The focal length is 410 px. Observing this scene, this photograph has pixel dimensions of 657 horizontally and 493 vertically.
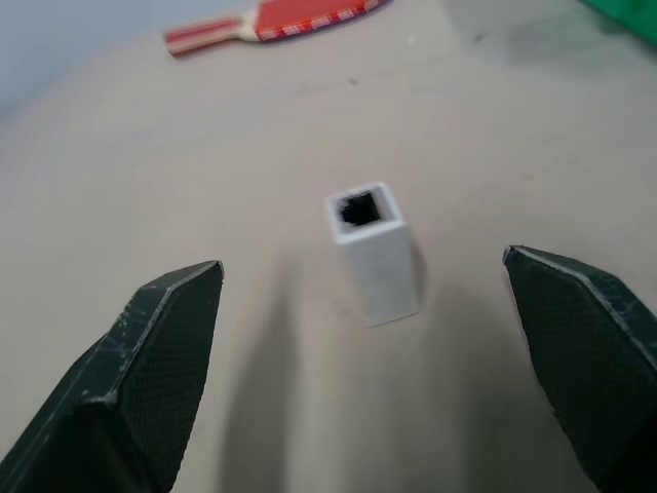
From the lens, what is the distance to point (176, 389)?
0.07 meters

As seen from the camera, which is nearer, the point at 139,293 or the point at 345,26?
the point at 139,293

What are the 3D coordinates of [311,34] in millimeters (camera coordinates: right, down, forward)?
(-14, -180, 340)

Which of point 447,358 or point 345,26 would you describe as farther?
point 345,26

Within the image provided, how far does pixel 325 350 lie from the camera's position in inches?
4.60

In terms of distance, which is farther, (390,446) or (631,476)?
(390,446)

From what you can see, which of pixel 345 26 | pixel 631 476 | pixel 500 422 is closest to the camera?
pixel 631 476

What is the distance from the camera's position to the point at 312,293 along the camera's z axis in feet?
0.43

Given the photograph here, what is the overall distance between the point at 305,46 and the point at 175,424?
0.32 metres

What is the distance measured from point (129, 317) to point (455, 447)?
0.07 m

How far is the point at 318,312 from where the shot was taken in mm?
127

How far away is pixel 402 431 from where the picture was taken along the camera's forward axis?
9.6 centimetres

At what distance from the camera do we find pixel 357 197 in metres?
0.11

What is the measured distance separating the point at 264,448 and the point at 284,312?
0.04 m

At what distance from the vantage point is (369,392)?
105 millimetres

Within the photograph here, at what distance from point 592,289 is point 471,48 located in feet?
0.70

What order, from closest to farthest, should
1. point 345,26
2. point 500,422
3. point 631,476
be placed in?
point 631,476 → point 500,422 → point 345,26

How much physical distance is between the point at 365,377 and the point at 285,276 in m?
0.05

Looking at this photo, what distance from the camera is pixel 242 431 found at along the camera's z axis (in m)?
0.10

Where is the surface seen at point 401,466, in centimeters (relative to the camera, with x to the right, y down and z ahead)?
(1.7, 5.0, 9.1)

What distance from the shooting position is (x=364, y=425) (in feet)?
0.33

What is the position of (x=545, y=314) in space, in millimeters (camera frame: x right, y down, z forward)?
(44, 13, 81)

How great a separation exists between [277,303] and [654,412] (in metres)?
0.10
